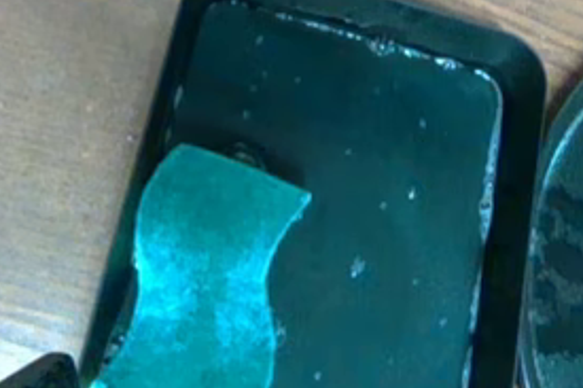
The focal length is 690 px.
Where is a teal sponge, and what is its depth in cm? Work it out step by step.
Location: (198, 289)
Opposite edges: (134, 277), (271, 314)
Span in the image = √((271 − 134)² + (314 − 277)²) = 142 px
Actual span ≈ 6.1 cm
Distance from the camera = focal length × actual span ÷ span in the image = 690 × 6.1 ÷ 142 = 29.6 cm
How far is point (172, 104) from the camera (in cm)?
33.6
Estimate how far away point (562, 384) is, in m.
0.356
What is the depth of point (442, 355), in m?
0.344
